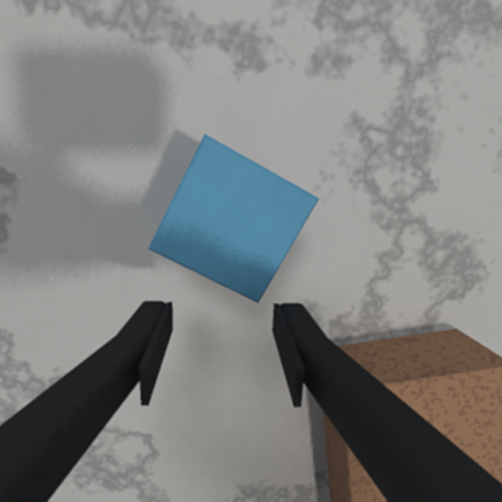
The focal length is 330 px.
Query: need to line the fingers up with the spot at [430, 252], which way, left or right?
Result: Hmm, right.
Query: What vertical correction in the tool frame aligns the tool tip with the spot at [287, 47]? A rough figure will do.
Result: Around 10 centimetres up, I think.
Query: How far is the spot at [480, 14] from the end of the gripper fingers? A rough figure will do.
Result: It's 18 centimetres.
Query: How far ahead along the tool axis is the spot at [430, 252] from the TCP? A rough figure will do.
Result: 6 centimetres more.
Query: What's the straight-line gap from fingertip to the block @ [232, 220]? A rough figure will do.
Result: Estimated at 3 centimetres.
